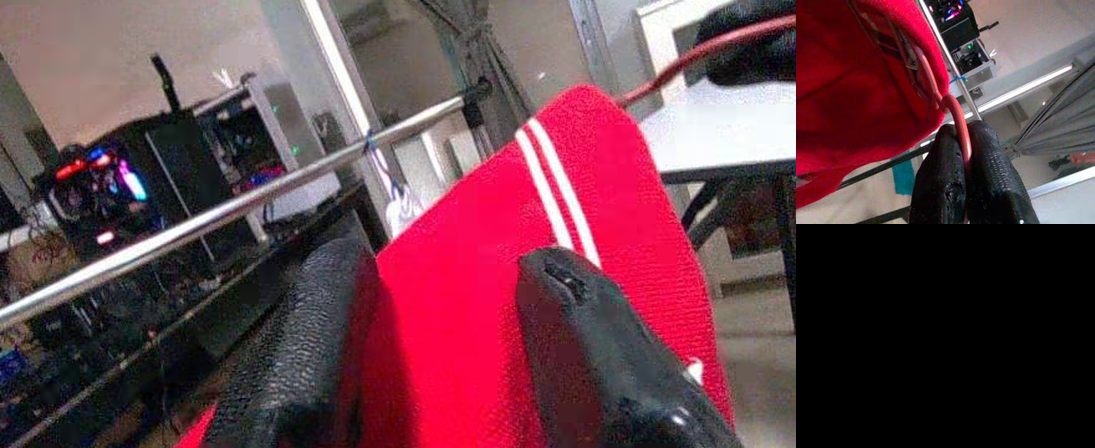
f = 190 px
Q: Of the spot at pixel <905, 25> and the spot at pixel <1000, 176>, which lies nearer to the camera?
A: The spot at pixel <1000, 176>.
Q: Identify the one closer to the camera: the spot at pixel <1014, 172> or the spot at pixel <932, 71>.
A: The spot at pixel <1014, 172>.
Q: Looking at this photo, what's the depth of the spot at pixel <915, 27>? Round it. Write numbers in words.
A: Eight centimetres.
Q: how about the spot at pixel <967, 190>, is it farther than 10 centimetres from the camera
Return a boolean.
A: False
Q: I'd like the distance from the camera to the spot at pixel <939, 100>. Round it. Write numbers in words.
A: Ten centimetres.
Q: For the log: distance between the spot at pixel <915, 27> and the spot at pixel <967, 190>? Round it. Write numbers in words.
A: Seven centimetres.
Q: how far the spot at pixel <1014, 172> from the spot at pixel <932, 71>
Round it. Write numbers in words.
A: Six centimetres.
